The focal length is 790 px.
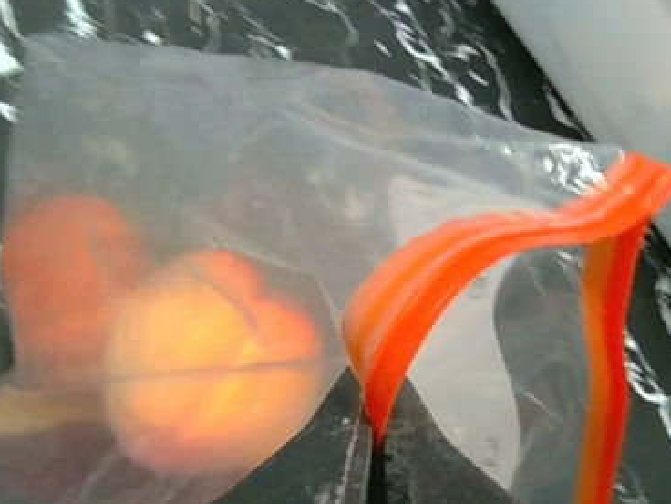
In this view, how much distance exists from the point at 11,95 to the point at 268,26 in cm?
15.2

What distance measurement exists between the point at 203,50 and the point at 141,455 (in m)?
0.319

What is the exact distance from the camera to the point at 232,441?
17.1 cm

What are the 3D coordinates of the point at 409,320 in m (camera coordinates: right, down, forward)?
(0.008, 0.008, 0.088)

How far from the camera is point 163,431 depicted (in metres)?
0.181

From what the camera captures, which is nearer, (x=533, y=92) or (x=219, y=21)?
(x=219, y=21)

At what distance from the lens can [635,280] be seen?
511 mm

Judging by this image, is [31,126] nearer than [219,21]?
Yes

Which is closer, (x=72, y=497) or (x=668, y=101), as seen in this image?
(x=72, y=497)

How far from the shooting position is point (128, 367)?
19.2 centimetres

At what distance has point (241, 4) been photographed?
0.480 m

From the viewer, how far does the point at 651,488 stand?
0.458 metres

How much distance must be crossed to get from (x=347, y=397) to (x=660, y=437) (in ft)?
1.354

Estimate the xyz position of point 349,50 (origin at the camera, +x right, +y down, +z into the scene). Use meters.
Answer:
(0.009, -0.125, 0.496)

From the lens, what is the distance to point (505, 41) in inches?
21.52

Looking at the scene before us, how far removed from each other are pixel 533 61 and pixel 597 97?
0.212 ft

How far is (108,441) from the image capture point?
195mm

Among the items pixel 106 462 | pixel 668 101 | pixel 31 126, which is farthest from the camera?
pixel 668 101

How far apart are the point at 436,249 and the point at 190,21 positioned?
0.404m

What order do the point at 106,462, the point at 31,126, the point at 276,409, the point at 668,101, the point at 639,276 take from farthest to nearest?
the point at 639,276, the point at 668,101, the point at 31,126, the point at 106,462, the point at 276,409

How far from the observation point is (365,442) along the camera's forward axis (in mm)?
105

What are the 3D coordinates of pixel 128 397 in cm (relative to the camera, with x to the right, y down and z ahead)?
(-4.9, 3.4, 18.8)
